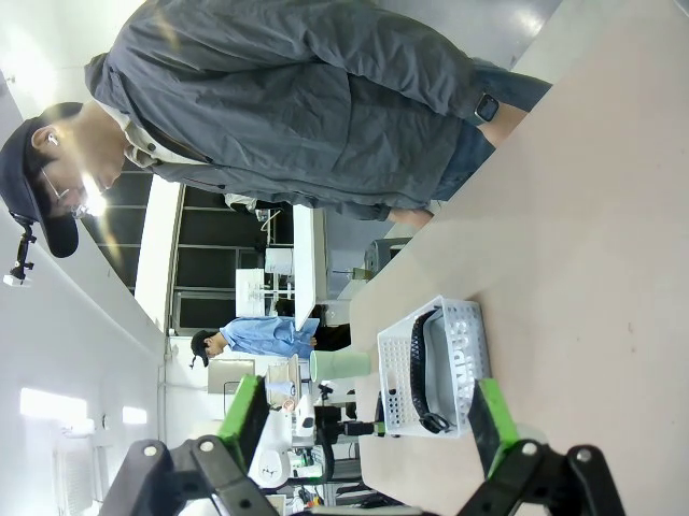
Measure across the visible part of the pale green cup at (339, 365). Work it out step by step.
Physical size ≈ 7.5 cm
Edges: (339, 350), (339, 377)
Apparent size = 377 − 350 = 27 px
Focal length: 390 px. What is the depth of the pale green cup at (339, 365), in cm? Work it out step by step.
Depth = focal length × physical size / apparent size = 390 × 7.5 / 27 = 108.3 cm
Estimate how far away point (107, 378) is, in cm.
304.2
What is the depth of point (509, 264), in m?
0.510
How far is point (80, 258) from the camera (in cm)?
261.8
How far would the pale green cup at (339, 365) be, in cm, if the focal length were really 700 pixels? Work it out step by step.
Depth = focal length × physical size / apparent size = 700 × 7.5 / 27 = 194.4 cm
